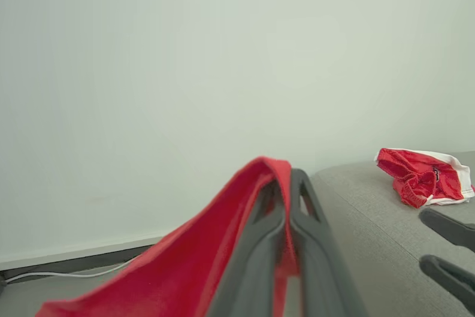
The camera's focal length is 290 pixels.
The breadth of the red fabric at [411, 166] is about 15 cm.
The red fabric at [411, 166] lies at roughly 63 cm from the camera.
